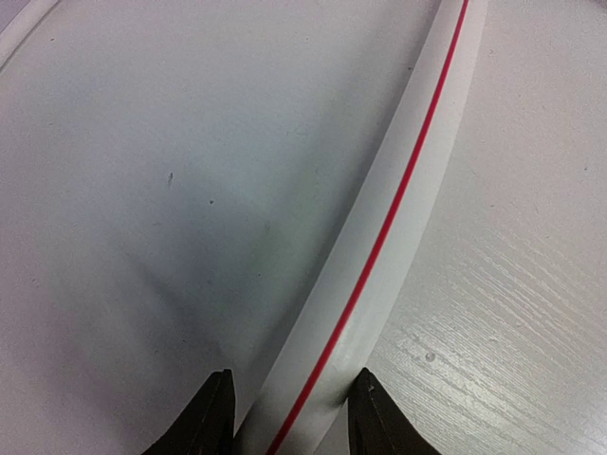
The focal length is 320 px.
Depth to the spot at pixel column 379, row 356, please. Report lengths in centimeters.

From the lens, the spot at pixel column 379, row 356 is about 9.4 centimeters away.

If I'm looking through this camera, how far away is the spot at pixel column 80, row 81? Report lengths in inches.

The spot at pixel column 80, row 81 has a depth from the camera of 6.0 inches.

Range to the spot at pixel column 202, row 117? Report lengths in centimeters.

The depth of the spot at pixel column 202, row 117 is 13.0 centimeters.

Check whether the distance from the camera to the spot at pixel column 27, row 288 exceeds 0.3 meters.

no

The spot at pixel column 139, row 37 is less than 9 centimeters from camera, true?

no

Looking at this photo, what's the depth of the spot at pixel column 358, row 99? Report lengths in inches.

The distance from the camera to the spot at pixel column 358, row 99 is 4.8 inches.

